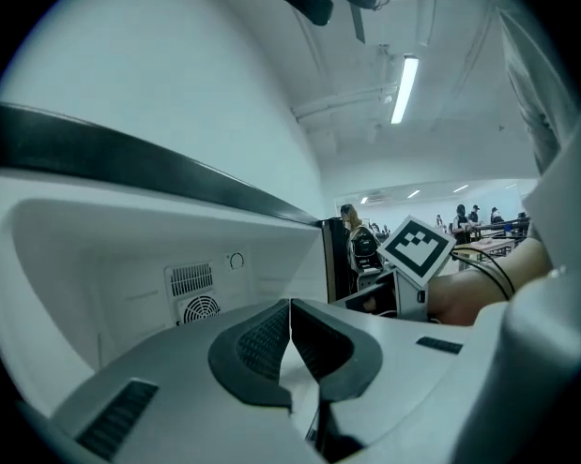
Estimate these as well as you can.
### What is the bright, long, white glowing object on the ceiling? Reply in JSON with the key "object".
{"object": "ceiling light"}

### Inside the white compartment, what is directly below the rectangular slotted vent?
a round fan grille

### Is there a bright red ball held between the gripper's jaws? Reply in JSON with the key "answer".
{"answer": "no"}

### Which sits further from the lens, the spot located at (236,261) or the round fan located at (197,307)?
the spot located at (236,261)

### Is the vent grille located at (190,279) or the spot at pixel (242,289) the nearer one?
the vent grille located at (190,279)

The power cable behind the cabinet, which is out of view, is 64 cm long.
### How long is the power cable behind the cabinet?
64 cm

